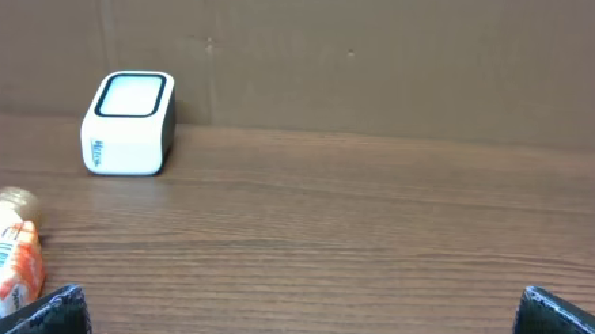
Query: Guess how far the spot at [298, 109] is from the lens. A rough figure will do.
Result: 63 centimetres
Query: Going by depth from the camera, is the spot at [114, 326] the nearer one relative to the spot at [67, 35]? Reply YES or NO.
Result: YES
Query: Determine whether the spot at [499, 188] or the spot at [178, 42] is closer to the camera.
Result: the spot at [499, 188]
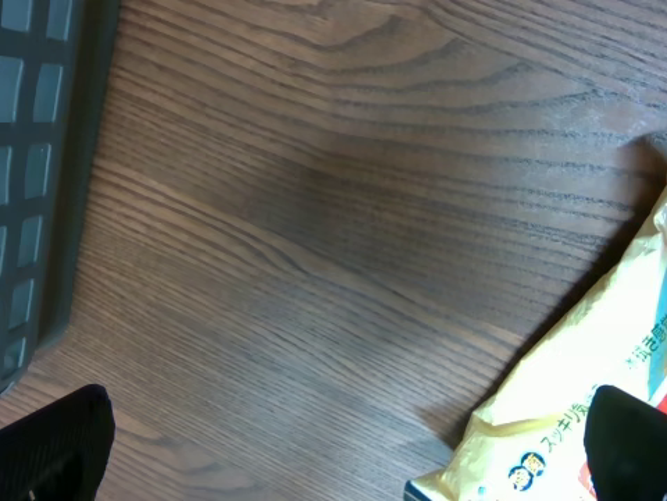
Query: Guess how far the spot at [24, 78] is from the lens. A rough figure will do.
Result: 18 centimetres
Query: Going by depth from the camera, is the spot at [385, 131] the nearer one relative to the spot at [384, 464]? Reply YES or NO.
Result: YES
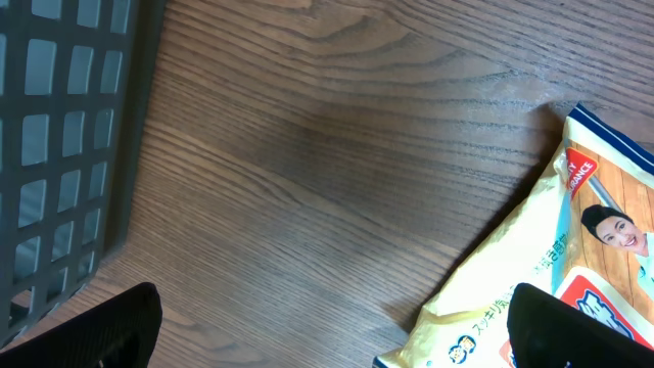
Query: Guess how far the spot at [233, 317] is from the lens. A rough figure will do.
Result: 29 centimetres
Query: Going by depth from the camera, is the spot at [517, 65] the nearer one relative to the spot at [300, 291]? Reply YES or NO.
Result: YES
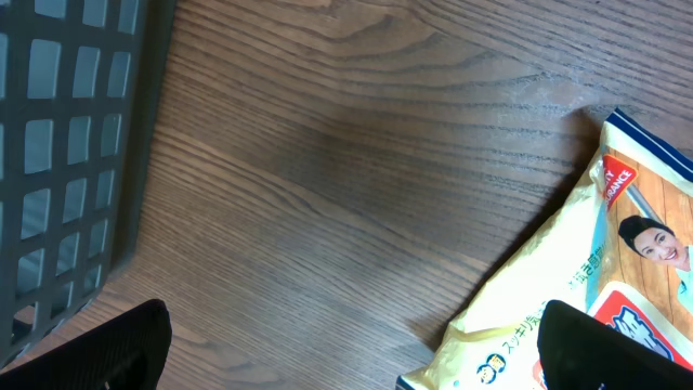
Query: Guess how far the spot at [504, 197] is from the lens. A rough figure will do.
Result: 22 centimetres
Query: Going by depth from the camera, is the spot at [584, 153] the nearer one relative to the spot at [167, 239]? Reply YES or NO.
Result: YES
